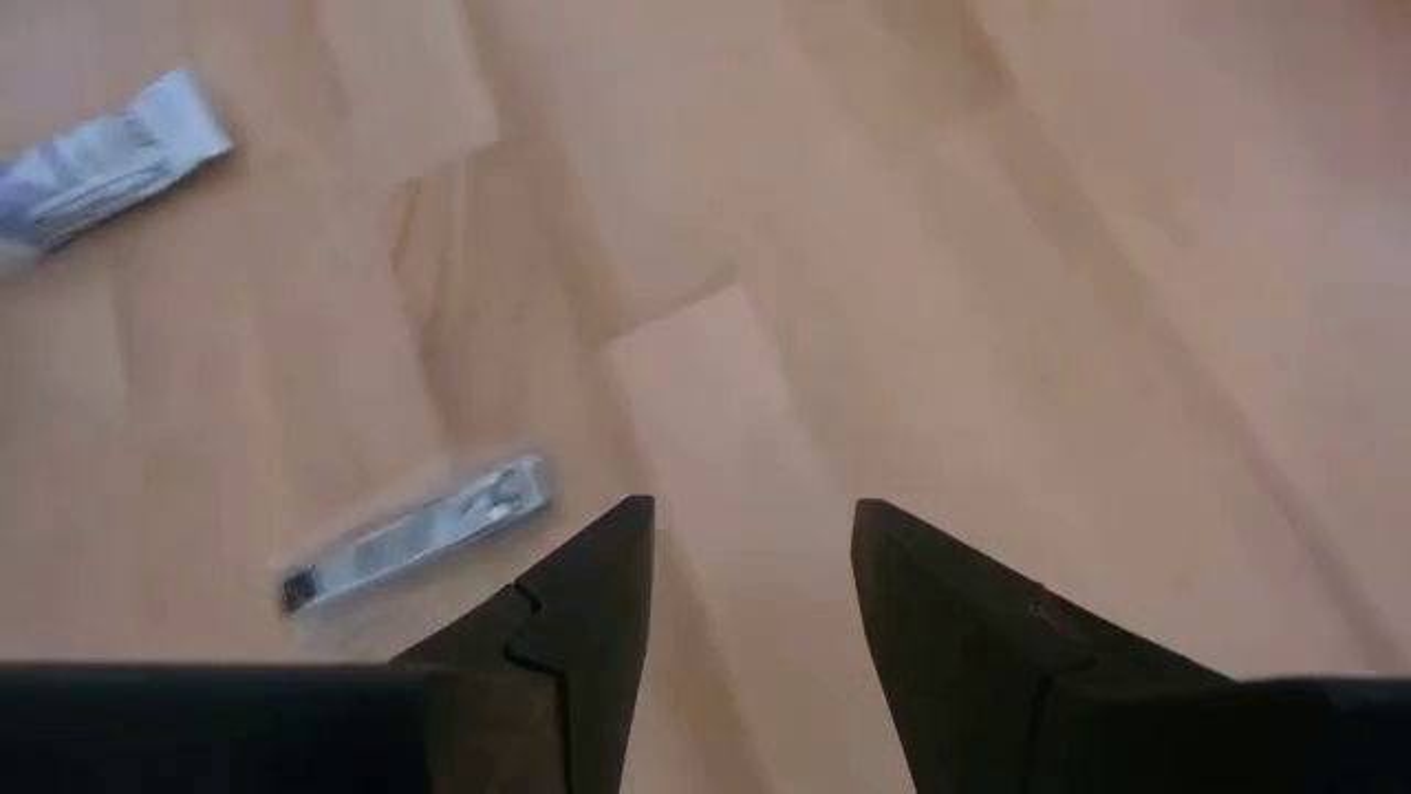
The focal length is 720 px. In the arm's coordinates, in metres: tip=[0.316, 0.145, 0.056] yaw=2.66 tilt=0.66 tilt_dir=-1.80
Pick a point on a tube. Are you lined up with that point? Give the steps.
Tube: pixel (111, 162)
Spot straight below the gripper: (800, 556)
Gap right in the picture ≈ -0.211 m
Gap up in the picture ≈ 0.122 m
Picture right, in the arm's axes = (cos(yaw), sin(yaw)) = (cos(2.66), sin(2.66)) = (-0.886, 0.463)
Picture up, in the arm's axes = (-sin(yaw), cos(yaw)) = (-0.463, -0.886)
Move = gap right × picture right + gap up × picture up = -0.211 × (-0.886, 0.463) + 0.122 × (-0.463, -0.886) = (0.130, -0.206) m
New position = tip + move = (0.316, 0.145) + (0.130, -0.206) = (0.446, -0.061) m
Length of the move = √(0.130² + (-0.206)²) = 0.244 m
Lined up (within 0.02 m)? 0.244 ≥ 0.02, so no
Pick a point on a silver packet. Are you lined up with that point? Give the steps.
Silver packet: pixel (408, 537)
Spot straight below the gripper: (800, 556)
Gap right in the picture ≈ -0.098 m
Gap up in the picture ≈ 0.005 m
Picture right, in the arm's axes = (cos(yaw), sin(yaw)) = (cos(2.66), sin(2.66)) = (-0.886, 0.463)
Picture up, in the arm's axes = (-sin(yaw), cos(yaw)) = (-0.463, -0.886)
Move = gap right × picture right + gap up × picture up = -0.098 × (-0.886, 0.463) + 0.005 × (-0.463, -0.886) = (0.085, -0.050) m
New position = tip + move = (0.316, 0.145) + (0.085, -0.050) = (0.401, 0.095) m
Length of the move = √(0.085² + (-0.050)²) = 0.099 m
Lined up (within 0.02 m)? 0.099 ≥ 0.02, so no
